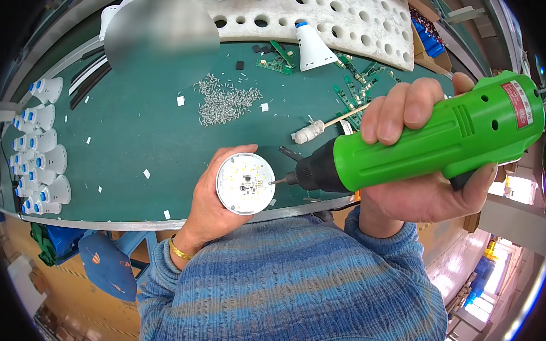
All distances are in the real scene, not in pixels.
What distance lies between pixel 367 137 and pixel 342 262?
0.147m

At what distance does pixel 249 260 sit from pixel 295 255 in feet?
0.172

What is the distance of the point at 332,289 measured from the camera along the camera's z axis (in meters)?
0.152

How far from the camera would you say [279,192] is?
0.320 metres

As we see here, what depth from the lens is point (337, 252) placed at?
19.1 centimetres

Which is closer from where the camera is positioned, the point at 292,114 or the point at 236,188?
the point at 236,188

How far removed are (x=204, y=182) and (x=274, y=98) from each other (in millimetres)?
184

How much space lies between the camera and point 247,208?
204mm

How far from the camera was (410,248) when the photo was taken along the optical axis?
20.2cm

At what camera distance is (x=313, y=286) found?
15.8 cm

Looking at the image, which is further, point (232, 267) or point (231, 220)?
point (231, 220)

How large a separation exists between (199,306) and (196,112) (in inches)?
10.56

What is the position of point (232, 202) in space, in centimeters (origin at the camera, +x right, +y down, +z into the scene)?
(-4.4, 3.4, 19.8)

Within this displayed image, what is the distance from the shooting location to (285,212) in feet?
1.053

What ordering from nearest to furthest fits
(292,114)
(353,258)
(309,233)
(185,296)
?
(185,296)
(353,258)
(309,233)
(292,114)

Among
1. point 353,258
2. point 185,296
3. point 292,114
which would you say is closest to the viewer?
point 185,296

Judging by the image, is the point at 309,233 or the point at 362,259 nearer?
the point at 362,259

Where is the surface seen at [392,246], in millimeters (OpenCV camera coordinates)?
(166, 106, 205)

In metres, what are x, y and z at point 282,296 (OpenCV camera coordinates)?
(0.009, 0.121, 0.148)

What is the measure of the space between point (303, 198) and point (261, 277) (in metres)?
0.182

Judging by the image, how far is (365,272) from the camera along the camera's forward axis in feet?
0.545

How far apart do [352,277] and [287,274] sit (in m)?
0.071

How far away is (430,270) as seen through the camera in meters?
2.066
